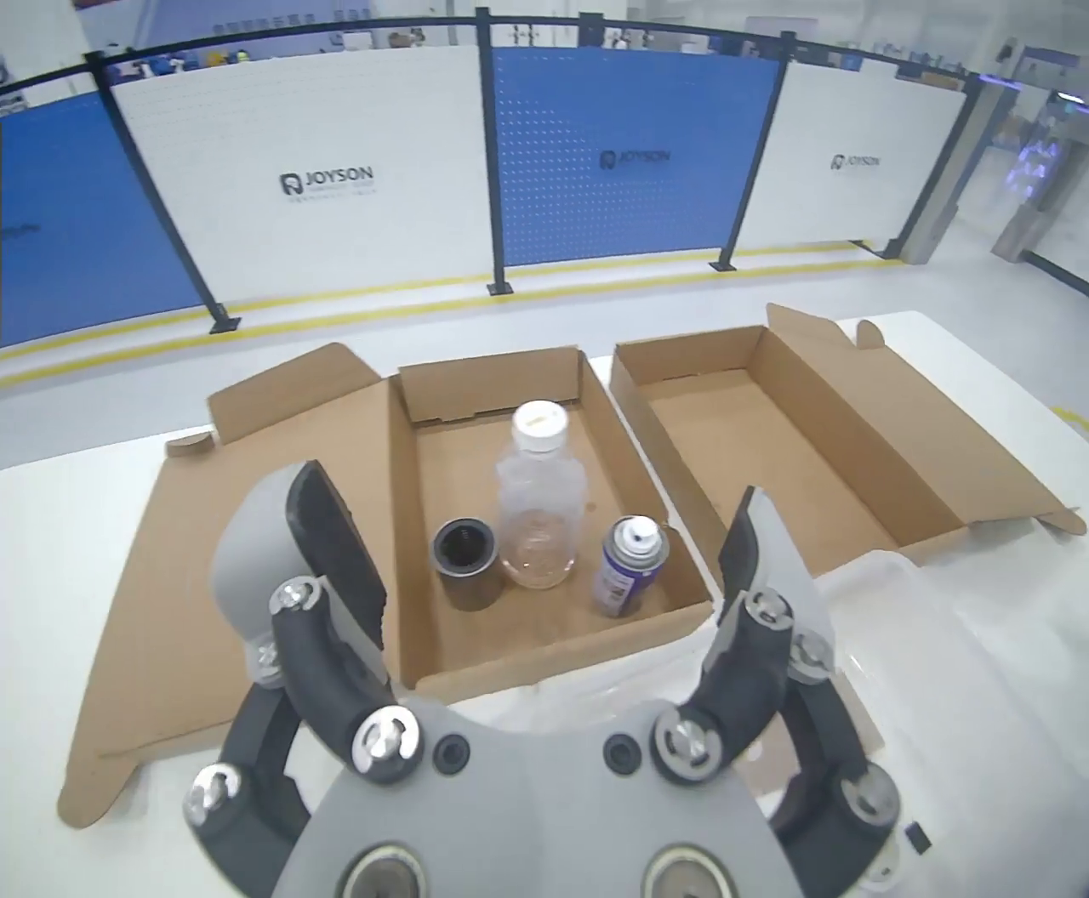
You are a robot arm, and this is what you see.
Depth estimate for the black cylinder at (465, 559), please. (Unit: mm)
318 millimeters.
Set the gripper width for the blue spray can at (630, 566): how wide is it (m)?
0.041 meters.
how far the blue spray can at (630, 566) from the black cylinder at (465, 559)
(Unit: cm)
12.6 centimeters.
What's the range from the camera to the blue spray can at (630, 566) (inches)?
10.7 inches.
